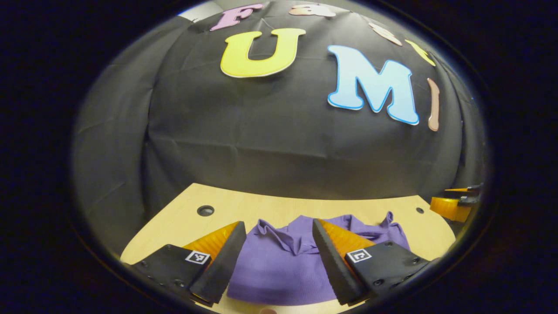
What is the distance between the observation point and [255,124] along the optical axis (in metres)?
0.452

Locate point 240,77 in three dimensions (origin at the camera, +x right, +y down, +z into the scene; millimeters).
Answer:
(-138, -340, 413)

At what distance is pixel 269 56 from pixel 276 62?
5.6 cm

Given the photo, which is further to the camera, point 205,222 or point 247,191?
point 247,191

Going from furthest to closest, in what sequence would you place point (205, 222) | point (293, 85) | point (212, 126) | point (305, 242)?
point (212, 126) → point (293, 85) → point (205, 222) → point (305, 242)

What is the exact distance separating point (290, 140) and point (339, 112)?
19.6cm

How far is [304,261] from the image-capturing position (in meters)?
0.211

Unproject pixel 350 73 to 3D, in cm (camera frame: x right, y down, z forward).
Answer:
(24.6, -33.8, 34.4)

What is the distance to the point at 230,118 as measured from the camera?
46.0cm

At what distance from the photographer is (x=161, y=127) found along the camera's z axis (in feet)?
1.662

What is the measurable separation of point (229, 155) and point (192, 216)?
28.2cm

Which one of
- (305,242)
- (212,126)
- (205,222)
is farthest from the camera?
(212,126)

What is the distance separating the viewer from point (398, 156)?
40.2 cm

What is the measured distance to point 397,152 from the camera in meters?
0.397

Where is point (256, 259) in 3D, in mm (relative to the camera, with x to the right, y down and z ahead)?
(-46, 233, 217)

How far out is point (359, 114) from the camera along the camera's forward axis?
1.256 ft

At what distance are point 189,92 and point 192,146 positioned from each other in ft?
0.910

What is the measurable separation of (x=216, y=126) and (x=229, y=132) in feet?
0.221

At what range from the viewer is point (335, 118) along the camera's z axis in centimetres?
40.2

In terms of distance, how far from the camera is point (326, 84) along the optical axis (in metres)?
0.381

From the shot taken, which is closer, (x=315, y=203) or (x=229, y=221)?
(x=229, y=221)

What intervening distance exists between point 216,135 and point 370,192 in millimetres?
662
